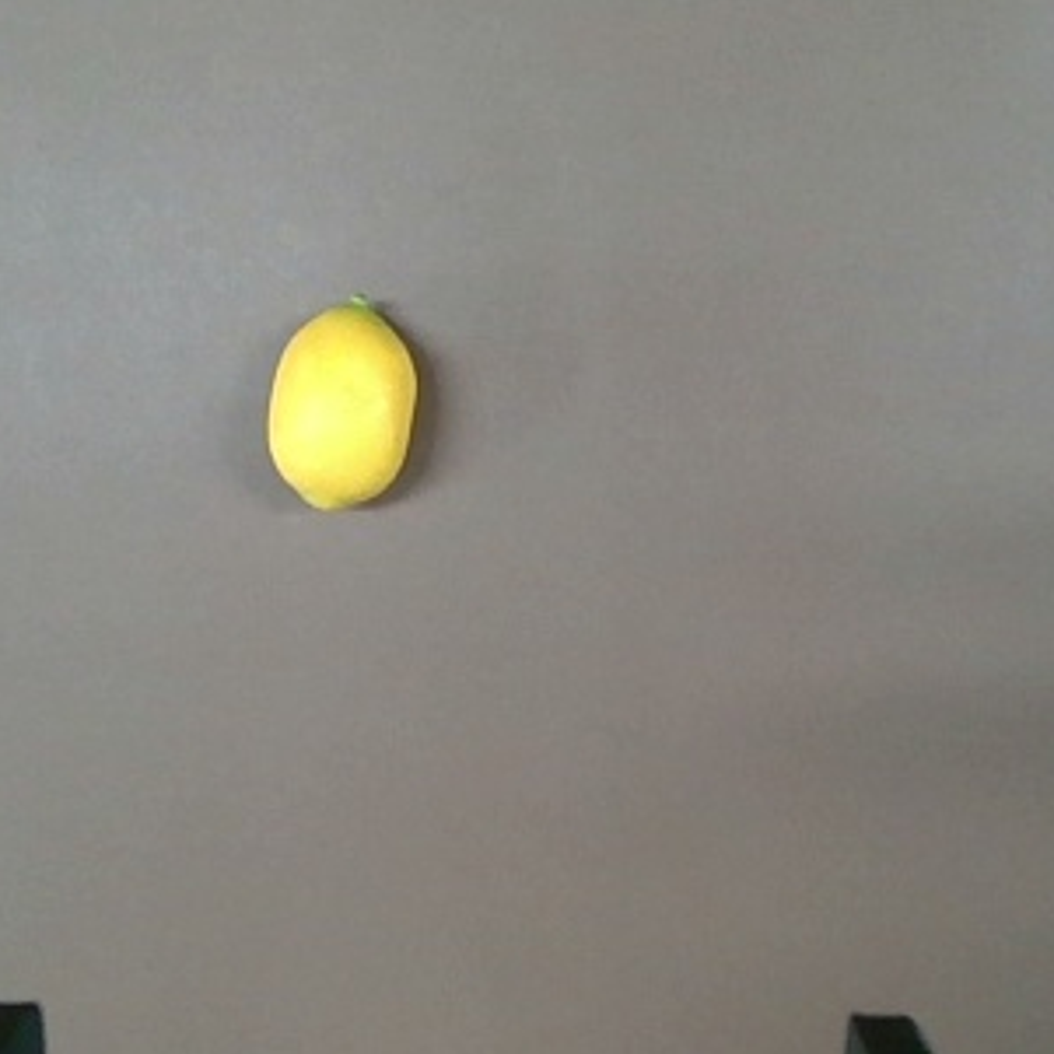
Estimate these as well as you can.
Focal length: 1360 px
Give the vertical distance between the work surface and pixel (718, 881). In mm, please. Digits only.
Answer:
0
